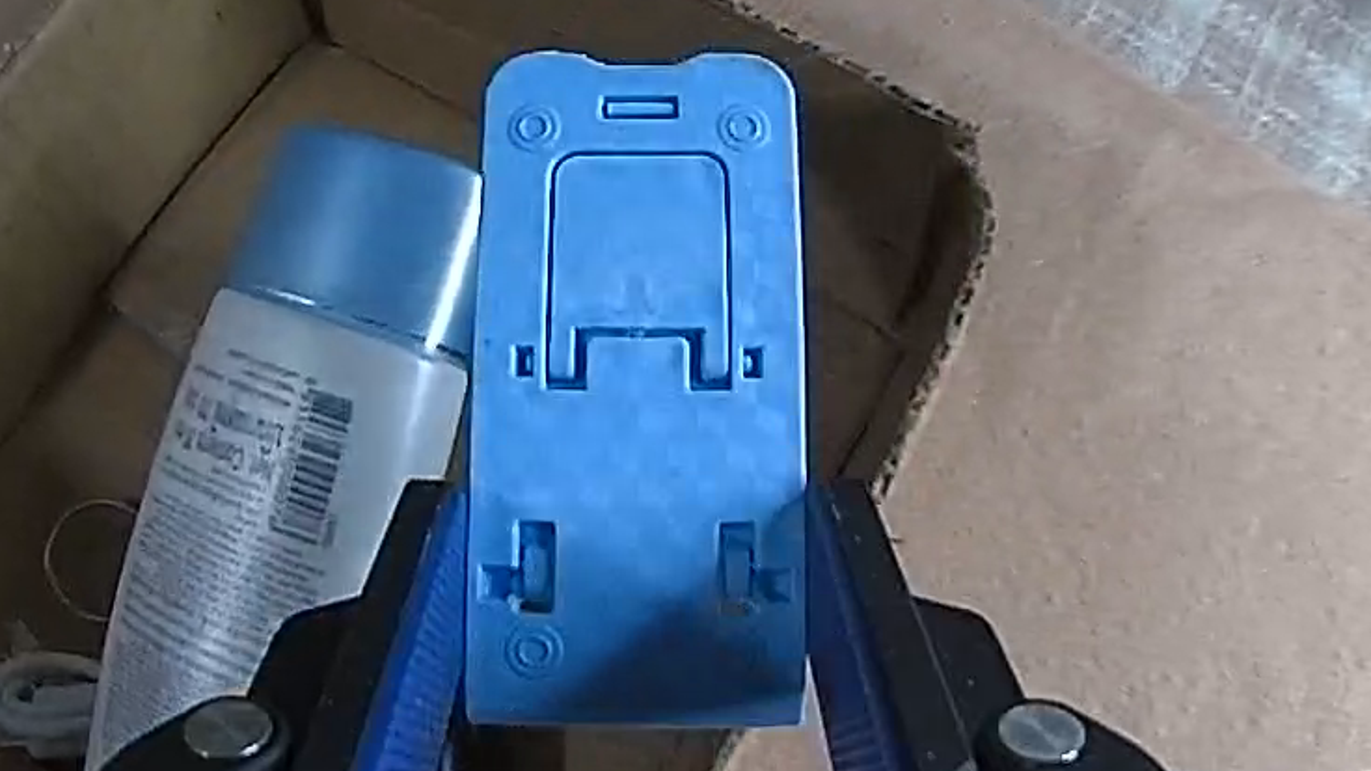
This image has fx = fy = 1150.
The real-world length of the blue phone stand comes to approximately 7 cm.
The blue phone stand has a width of 4 cm.
